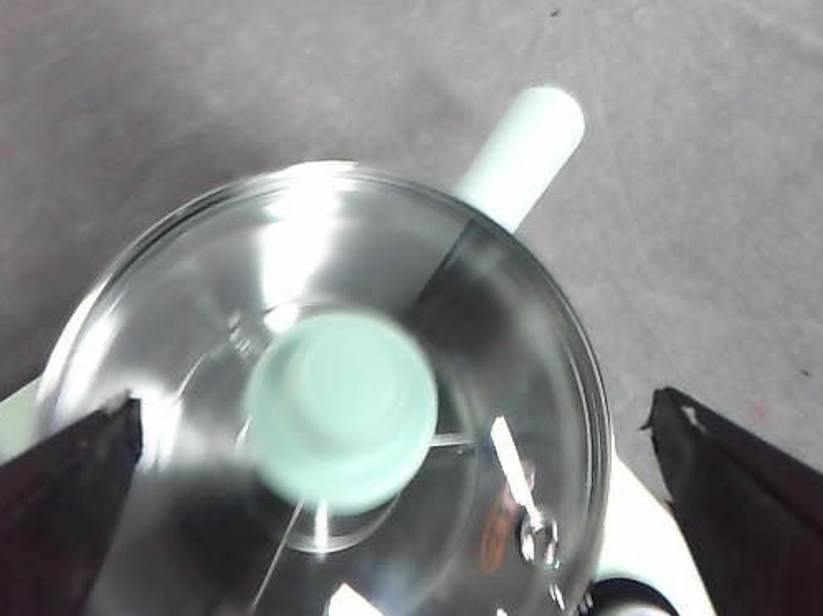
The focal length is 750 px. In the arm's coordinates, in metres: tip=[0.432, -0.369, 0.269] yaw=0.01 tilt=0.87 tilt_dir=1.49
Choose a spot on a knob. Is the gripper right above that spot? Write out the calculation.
Knob: at (339, 408)
Spot straight below the gripper: (374, 492)
Gap right in the image ≈ -0.009 m
Gap up in the image ≈ 0.014 m
Image right, in the arm's axes = (cos(yaw), sin(yaw)) = (cos(0.01), sin(0.01)) = (1.000, 0.010)
Image up, in the arm's axes = (-sin(yaw), cos(yaw)) = (-0.010, 1.000)
Move = gap right * image right + gap up * image up = -0.009 * (1.000, 0.010) + 0.014 * (-0.010, 1.000) = (-0.009, 0.014) m
Target = tip + move = (0.432, -0.369) + (-0.009, 0.014) = (0.423, -0.355) m
Distance to move = sqrt((-0.009)^2 + 0.014^2) = 0.017 m
Lined up (within 0.02 m)? 0.017 < 0.02, so yes
